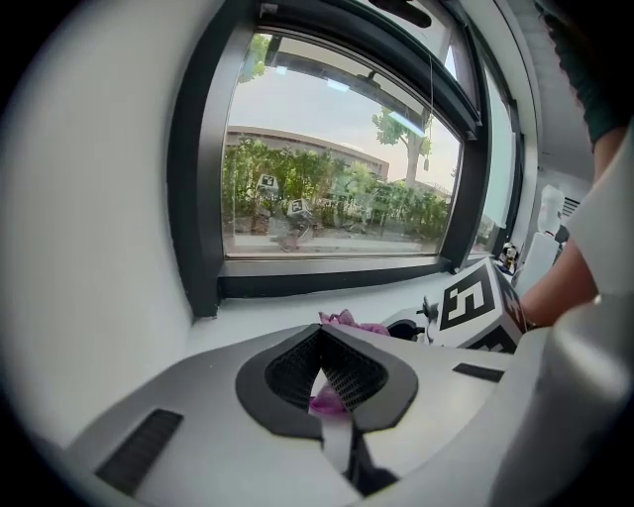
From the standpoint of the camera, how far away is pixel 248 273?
0.273 metres

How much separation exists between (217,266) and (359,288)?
1.068 ft

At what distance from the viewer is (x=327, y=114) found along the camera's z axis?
0.906ft

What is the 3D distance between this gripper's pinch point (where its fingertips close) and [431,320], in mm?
117

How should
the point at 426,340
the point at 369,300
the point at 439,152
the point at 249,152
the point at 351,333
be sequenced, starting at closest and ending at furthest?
the point at 351,333 → the point at 426,340 → the point at 249,152 → the point at 369,300 → the point at 439,152

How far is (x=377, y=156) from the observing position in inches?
14.13

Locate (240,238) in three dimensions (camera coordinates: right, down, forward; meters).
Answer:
(-0.181, -0.033, 0.324)

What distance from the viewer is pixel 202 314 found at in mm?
207

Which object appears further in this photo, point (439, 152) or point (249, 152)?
point (439, 152)

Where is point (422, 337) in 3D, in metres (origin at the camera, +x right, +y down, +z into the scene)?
(0.118, 0.096, 0.136)

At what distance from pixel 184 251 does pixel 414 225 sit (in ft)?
2.125

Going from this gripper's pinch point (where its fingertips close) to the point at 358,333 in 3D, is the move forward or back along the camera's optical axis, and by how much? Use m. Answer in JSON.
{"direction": "back", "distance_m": 0.021}

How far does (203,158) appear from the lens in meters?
0.147

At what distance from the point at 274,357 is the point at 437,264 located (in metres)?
0.658

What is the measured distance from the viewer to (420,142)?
379 mm

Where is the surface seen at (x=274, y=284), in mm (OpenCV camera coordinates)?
(-87, 65, 290)

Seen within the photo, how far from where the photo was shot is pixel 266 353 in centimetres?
6.6

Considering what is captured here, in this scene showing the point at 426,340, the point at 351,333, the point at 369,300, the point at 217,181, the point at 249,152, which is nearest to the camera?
the point at 351,333

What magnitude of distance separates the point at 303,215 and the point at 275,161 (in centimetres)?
13.8

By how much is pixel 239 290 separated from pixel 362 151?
1.440 ft

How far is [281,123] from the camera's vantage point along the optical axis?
258 mm

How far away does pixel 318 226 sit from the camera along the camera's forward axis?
38.2 centimetres

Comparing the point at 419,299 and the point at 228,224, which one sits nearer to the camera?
the point at 228,224

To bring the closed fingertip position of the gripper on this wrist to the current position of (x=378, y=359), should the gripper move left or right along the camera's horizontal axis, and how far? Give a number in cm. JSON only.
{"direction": "right", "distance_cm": 2.0}

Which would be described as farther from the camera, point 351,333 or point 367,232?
point 367,232

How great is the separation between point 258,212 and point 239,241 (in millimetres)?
80

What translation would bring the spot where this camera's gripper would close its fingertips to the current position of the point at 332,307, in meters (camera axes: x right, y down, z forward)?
(0.021, 0.062, 0.193)
